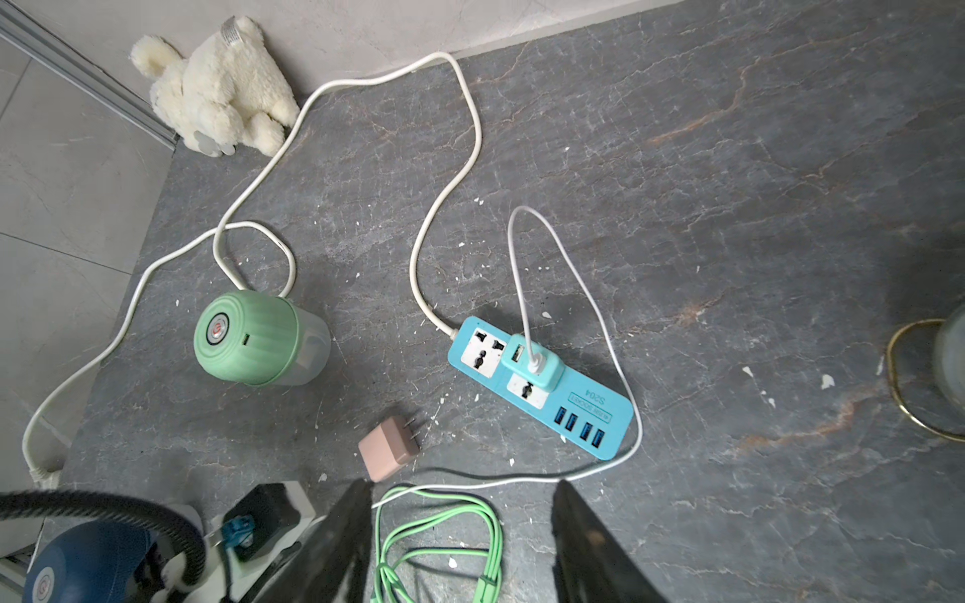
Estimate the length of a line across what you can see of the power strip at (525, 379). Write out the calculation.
Real size ≈ 15.7 cm
Edge pixels: (455, 340), (624, 435)
Apparent size = sqrt((624 - 455)^2 + (435 - 340)^2) = 194 px
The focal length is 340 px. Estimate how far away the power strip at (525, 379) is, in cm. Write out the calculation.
Depth = focal length * real size / apparent size = 340 * 15.7 / 194 = 27.5 cm
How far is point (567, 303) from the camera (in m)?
0.327
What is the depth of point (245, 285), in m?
0.474
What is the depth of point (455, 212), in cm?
39.6
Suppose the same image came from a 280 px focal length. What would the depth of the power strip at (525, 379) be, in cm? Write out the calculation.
Depth = focal length * real size / apparent size = 280 * 15.7 / 194 = 22.7 cm
